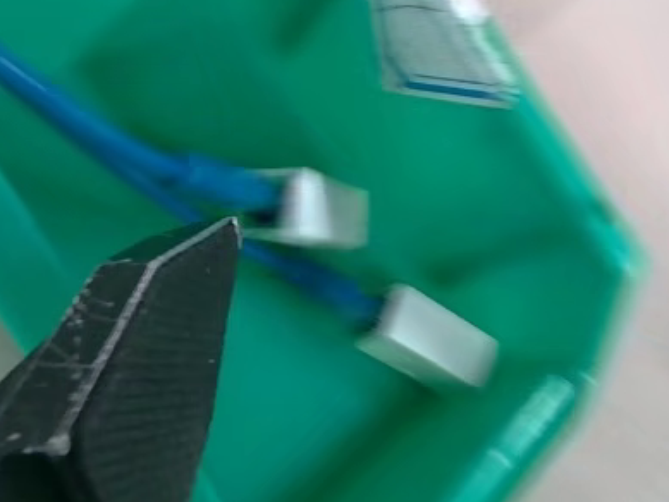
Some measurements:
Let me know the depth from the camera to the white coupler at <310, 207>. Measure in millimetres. 198 millimetres
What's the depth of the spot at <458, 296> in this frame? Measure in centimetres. 20.7 centimetres
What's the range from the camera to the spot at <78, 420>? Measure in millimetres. 61 millimetres
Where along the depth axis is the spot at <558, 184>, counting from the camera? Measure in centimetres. 16.5 centimetres
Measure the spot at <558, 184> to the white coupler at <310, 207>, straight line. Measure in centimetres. 7.1 centimetres
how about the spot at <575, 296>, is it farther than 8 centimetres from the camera yes
